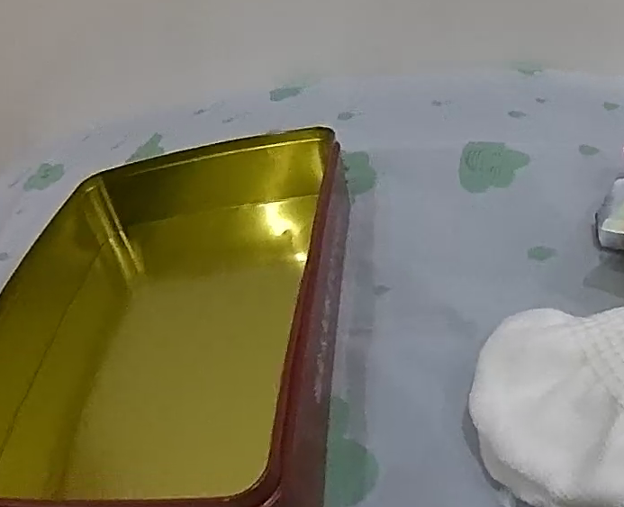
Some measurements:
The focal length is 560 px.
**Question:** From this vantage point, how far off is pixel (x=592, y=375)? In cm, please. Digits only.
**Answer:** 16.0

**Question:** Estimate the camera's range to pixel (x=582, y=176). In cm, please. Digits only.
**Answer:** 31.5

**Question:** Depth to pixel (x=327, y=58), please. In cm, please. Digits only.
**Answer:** 48.8

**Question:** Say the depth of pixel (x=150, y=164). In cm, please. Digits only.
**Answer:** 35.3

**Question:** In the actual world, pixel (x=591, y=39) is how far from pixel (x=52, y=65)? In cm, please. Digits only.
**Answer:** 53.7

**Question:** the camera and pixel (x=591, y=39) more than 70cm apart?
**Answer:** No.

